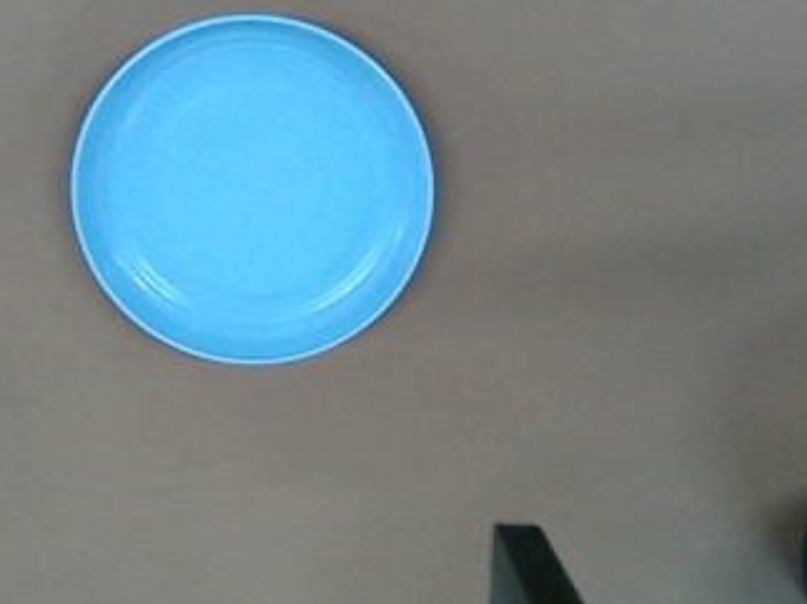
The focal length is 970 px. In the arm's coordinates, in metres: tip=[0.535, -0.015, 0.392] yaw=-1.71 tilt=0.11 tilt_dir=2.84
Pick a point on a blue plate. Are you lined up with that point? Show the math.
Blue plate: pixel (251, 186)
Going straight down, the gripper lands at: (265, 143)
Error right in the image ≈ -0.008 m
Error up in the image ≈ -0.024 m
Image right, in the arm's axes = (cos(yaw), sin(yaw)) = (cos(-1.71), sin(-1.71)) = (-0.139, -0.990)
Image up, in the arm's axes = (-sin(yaw), cos(yaw)) = (0.990, -0.139)
Move = error right · image right + error up · image up = -0.008 · (-0.139, -0.990) + (-0.024) · (0.990, -0.139) = (-0.023, 0.011) m
New position = tip + move = (0.535, -0.015) + (-0.023, 0.011) = (0.512, -0.004) m
Length of the move = √((-0.023)² + 0.011²) = 0.025 m
Lined up (within 0.02 m)? 0.025 ≥ 0.02, so no
